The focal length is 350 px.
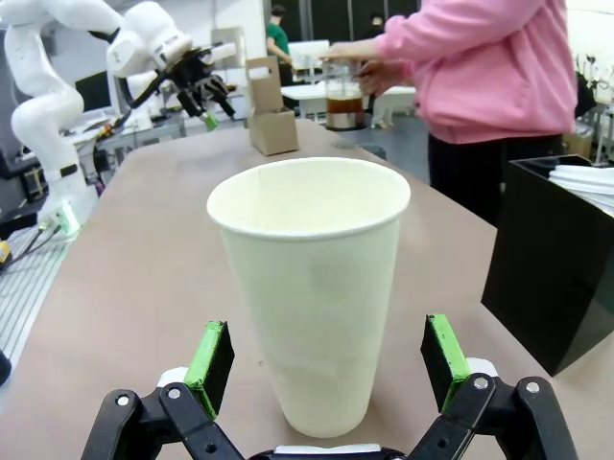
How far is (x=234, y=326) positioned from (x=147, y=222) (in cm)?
30.4

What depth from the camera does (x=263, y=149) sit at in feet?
2.564

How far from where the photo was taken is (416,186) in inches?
22.16

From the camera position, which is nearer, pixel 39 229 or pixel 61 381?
pixel 61 381

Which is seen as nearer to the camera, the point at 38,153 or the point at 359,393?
the point at 359,393

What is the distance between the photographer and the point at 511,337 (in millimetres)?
262

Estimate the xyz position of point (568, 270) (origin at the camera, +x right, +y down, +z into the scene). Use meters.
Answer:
(0.183, 0.023, 0.195)

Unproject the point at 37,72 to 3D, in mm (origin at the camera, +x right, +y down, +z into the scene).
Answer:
(-705, -435, 644)

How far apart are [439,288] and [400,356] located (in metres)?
0.100

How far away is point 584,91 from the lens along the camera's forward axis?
9.712ft

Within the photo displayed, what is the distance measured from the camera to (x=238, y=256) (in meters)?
0.135

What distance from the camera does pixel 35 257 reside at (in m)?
0.751

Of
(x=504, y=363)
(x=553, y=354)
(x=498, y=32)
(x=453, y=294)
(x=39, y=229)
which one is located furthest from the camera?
(x=39, y=229)

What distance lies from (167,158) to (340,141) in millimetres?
456

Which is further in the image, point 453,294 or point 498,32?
point 498,32

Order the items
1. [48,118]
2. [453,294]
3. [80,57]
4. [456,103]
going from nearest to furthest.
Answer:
[453,294] < [456,103] < [48,118] < [80,57]

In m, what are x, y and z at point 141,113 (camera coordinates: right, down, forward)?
(-1.120, -0.844, 2.093)

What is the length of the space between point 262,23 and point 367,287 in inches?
279.02

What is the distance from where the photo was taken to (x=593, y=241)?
0.557 ft

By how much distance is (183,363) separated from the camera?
273mm

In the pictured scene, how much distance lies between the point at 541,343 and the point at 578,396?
57 mm

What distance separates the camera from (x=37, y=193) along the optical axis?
2.498 m

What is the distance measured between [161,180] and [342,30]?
692.4cm
